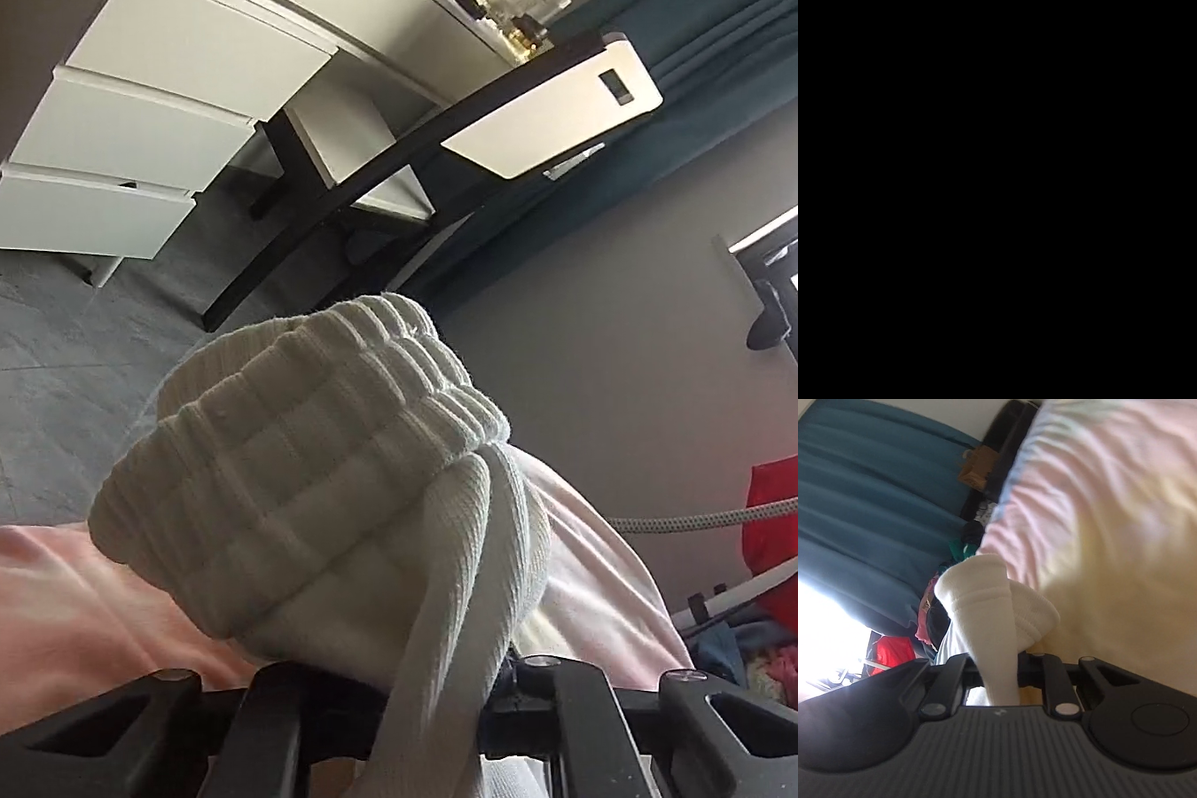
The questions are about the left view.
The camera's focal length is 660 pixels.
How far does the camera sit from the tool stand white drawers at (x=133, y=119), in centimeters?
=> 81.3
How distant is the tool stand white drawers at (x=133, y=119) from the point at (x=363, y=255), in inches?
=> 41.7
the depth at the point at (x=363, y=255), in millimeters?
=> 1837
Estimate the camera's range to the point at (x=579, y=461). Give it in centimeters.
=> 168.8
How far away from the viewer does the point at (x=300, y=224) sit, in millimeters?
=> 1160
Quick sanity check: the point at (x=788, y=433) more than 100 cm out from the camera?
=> Yep.
